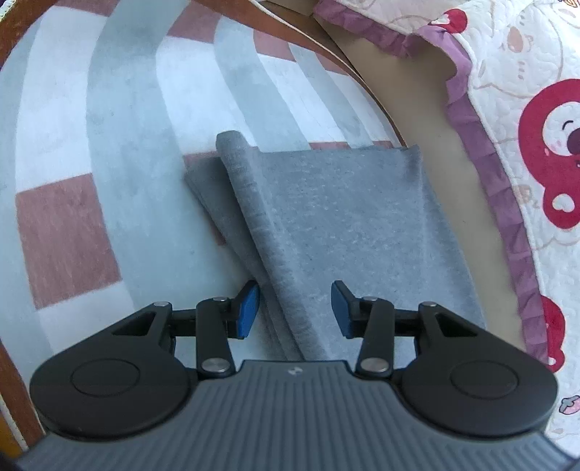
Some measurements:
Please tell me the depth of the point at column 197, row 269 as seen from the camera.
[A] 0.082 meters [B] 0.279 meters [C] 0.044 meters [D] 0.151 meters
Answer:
D
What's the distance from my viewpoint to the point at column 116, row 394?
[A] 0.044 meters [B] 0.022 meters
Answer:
A
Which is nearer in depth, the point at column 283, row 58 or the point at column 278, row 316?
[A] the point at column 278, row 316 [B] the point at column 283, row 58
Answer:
A
